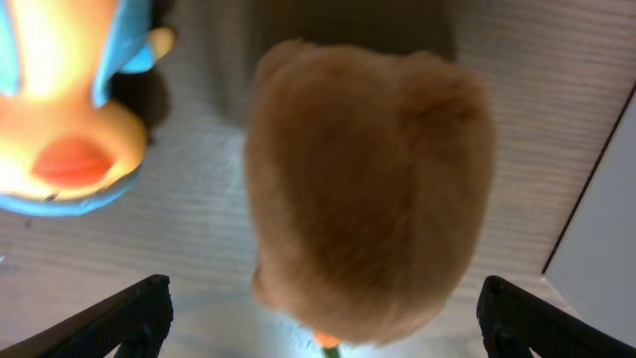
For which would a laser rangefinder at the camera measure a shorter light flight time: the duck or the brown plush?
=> the brown plush
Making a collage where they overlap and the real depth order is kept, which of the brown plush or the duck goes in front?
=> the brown plush
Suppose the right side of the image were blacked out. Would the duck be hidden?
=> no
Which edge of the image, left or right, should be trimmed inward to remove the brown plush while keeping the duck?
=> right
